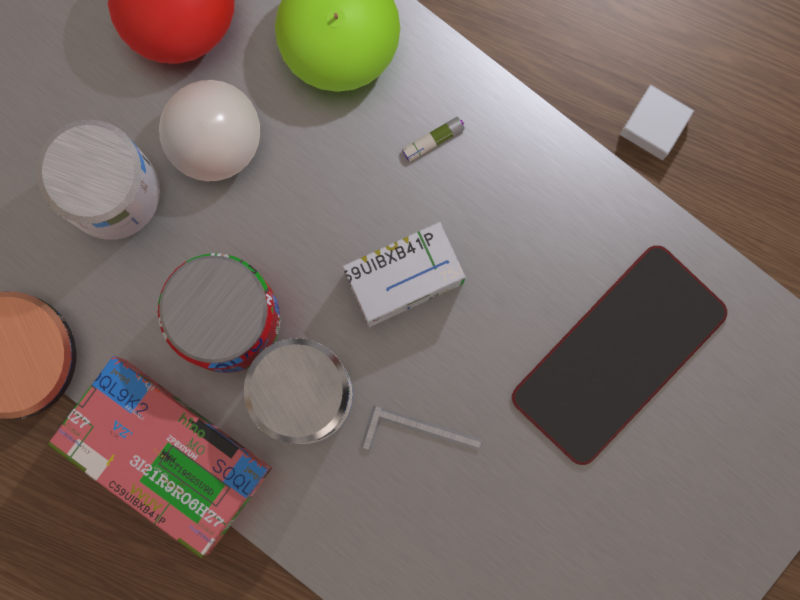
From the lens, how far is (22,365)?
1.532 metres

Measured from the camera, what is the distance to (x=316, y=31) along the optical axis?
4.942 feet

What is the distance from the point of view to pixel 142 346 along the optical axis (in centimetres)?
156.8

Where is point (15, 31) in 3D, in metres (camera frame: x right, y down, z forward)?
(-0.263, -0.184, 1.582)

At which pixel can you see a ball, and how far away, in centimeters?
[209,130], 151.0 centimeters

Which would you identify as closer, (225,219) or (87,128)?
(87,128)

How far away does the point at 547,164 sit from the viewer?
5.172 ft

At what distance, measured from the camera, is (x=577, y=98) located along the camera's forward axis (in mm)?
1582

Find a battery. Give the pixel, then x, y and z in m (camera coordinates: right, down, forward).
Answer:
(433, 139), at (0.023, -0.109, 1.567)

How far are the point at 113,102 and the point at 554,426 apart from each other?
14.66 inches

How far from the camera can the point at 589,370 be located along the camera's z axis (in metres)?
1.559

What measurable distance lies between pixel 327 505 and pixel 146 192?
0.246 metres

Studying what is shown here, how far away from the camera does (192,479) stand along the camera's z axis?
148.9 centimetres

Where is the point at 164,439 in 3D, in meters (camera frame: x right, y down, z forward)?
(-0.152, 0.090, 1.491)

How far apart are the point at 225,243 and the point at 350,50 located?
164mm

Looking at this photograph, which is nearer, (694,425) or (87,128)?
(87,128)

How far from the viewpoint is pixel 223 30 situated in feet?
5.040

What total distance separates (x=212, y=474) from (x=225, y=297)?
121 mm
